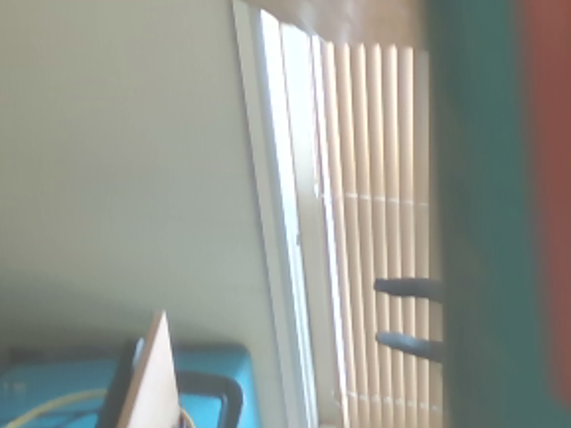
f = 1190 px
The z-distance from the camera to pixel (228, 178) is 1.918 m.
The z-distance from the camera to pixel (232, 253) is 2.017 m.
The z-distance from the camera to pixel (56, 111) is 1.907 m.
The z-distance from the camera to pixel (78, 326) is 2.219 m.
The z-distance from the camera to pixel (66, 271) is 2.133 m.
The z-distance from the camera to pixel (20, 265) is 2.154 m.
